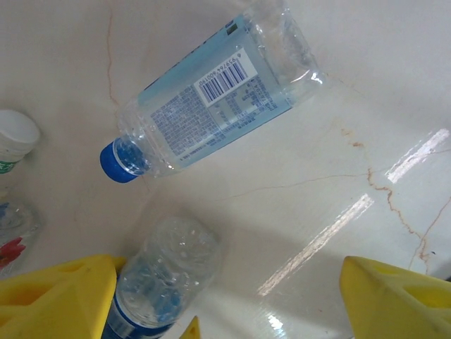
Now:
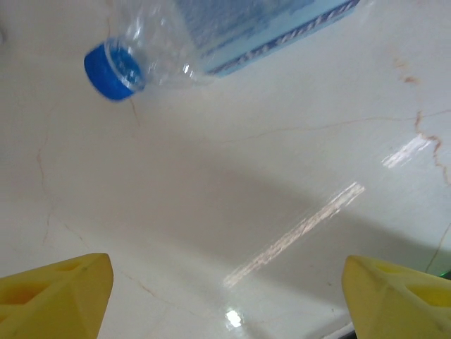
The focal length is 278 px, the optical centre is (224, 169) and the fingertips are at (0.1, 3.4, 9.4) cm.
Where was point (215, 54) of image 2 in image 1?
[189, 156]
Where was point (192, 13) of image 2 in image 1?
[168, 133]
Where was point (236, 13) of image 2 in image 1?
[200, 131]
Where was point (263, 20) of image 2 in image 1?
[220, 134]
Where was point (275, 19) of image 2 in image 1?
[229, 132]
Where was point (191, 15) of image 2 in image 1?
[168, 134]
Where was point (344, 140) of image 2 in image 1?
[312, 194]
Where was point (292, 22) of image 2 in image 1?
[242, 131]
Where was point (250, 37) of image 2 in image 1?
[213, 145]
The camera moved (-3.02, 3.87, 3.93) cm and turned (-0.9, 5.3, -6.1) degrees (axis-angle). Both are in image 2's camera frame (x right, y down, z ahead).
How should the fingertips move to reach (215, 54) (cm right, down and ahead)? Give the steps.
Same point in image 1: (189, 156)
Lens distortion: small
Without the rotation = (189, 156) rotated by (0.9, -5.3, 6.1) degrees = (164, 146)
Disparity in y = 146 - 54 = 92 px
Pixels from centre = 146 - 169 = -23 px
Depth = (focal length × move down - pixels from centre × move ahead) / disparity = (278 × 3.87 - (-23) × 3.93) / 92 = (1075.86 - (-90.39)) / 92 = 1166.25 / 92 = 12.7 cm
Right of the camera = (x - centre x) × depth / focal length = (215 - 224) × 12.7 / 278 = -0.4 cm
Down from the camera = (y - centre y) × depth / focal length = (54 - 169) × 12.7 / 278 = -5.3 cm
Offset = (right, down, depth) - fingertips = (-0.4, -5.3, 12.7) - (0.1, 3.4, 9.4) = (-0.5, -8.7, 3.3) cm
Would closing now pinch that exact spot? no
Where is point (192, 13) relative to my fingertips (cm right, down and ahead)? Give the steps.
Same point in image 1: (168, 133)
Lens distortion: small
Without the rotation = (168, 133) rotated by (0.9, -5.3, 6.1) degrees = (145, 120)
Disparity in y = 120 - 13 = 107 px
Pixels from centre = 120 - 169 = -49 px
Depth = (focal length × move down - pixels from centre × move ahead) / disparity = (278 × 3.87 - (-49) × 3.93) / 107 = (1075.86 - (-192.57)) / 107 = 1268.43 / 107 = 11.9 cm
Right of the camera = (x - centre x) × depth / focal length = (192 - 224) × 11.9 / 278 = -1.4 cm
Down from the camera = (y - centre y) × depth / focal length = (13 - 169) × 11.9 / 278 = -6.7 cm
Offset = (right, down, depth) - fingertips = (-1.4, -6.7, 11.9) - (0.1, 3.4, 9.4) = (-1.5, -10.1, 2.5) cm
Would closing now pinch that exact spot? no
